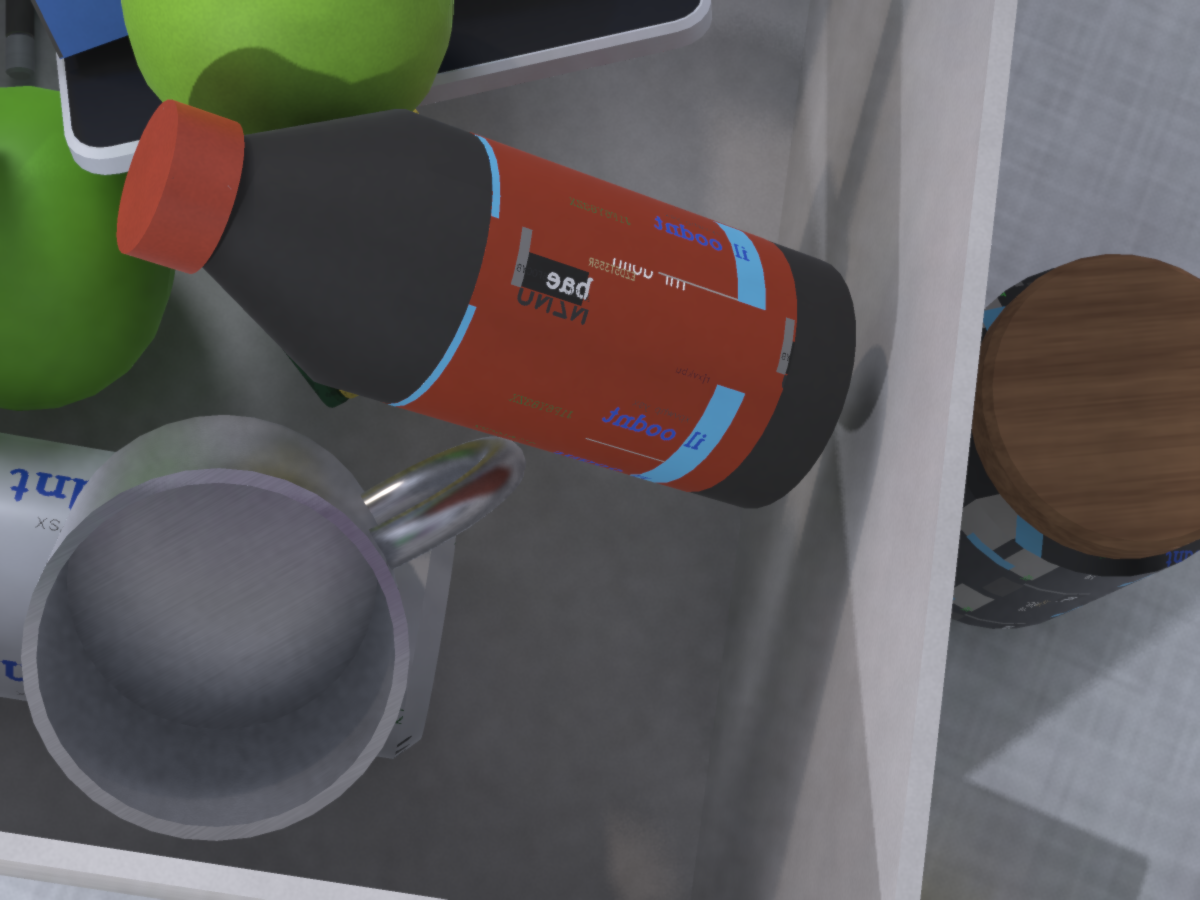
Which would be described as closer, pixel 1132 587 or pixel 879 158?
pixel 879 158

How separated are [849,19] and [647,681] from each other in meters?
0.19

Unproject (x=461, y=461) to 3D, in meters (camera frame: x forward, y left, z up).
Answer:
(0.499, 0.031, -0.003)

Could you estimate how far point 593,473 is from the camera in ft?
2.02

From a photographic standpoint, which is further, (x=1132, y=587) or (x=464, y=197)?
(x=1132, y=587)

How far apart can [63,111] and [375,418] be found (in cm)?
15.2

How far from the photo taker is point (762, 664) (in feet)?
1.80

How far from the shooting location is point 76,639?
20.30 inches

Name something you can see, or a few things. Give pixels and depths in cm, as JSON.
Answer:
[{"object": "mug", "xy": [236, 620], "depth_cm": 52.5}, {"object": "jar", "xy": [1081, 440], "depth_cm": 51.8}]

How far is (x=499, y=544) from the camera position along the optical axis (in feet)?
2.00

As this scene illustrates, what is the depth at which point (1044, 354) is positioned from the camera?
0.52 meters

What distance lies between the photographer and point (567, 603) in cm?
60.8

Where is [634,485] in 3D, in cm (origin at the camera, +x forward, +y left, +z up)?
(61.8, -1.0, -1.0)

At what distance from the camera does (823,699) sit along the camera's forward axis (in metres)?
0.47

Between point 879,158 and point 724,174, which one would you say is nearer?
point 879,158

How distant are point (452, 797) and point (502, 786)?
14mm

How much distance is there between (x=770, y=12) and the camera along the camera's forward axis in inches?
25.79

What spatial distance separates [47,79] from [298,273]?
24.9 centimetres
